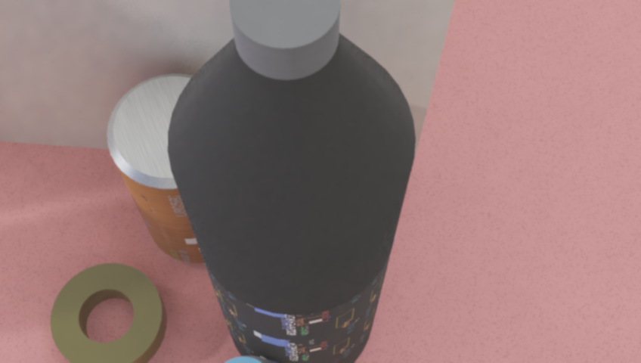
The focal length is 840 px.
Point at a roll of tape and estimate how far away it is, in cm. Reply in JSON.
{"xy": [96, 292], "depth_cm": 49.6}
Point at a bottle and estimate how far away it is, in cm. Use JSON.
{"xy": [293, 179], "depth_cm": 26.2}
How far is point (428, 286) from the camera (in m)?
0.518
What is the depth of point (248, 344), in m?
0.434
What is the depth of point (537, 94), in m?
0.575
